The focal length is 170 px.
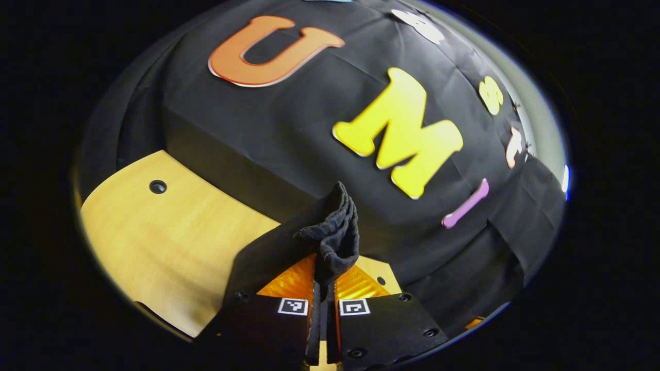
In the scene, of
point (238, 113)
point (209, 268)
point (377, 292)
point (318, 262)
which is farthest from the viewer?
point (238, 113)

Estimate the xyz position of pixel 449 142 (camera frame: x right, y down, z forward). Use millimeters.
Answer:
(378, -164, 396)

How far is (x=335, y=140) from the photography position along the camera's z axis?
365 mm

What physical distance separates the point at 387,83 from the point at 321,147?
0.248m

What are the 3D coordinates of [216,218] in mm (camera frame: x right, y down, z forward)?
(-279, 84, 334)

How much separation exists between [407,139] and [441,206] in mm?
290

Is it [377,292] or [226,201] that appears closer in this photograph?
[377,292]

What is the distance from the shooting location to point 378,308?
0.056m

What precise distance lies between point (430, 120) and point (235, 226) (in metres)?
0.613

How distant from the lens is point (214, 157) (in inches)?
13.76

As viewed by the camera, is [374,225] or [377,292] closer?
[377,292]

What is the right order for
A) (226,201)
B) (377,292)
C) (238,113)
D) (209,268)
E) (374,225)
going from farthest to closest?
(374,225), (226,201), (238,113), (209,268), (377,292)

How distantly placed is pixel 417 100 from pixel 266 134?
392 mm

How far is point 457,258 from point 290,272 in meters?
0.770

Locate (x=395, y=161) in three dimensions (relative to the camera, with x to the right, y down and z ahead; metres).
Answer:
(0.176, -0.083, 0.410)

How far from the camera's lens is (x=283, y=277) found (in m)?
0.092

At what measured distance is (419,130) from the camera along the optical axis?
0.372 metres

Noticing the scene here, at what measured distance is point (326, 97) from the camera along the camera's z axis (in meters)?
0.318

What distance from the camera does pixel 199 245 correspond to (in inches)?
9.59

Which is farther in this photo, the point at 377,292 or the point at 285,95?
the point at 285,95

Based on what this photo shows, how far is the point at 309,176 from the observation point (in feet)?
1.314

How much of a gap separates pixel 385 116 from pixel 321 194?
0.278 m

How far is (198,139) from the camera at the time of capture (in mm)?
314
